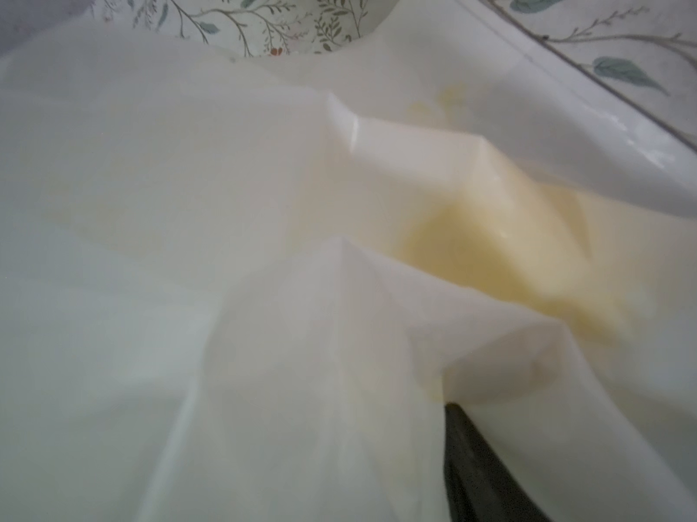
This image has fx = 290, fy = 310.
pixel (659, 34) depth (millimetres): 116
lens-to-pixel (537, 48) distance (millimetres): 137
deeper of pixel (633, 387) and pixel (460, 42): pixel (460, 42)
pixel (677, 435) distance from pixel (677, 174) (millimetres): 92
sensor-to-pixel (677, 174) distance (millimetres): 106
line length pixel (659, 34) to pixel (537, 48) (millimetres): 48
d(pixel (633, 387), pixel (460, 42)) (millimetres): 171
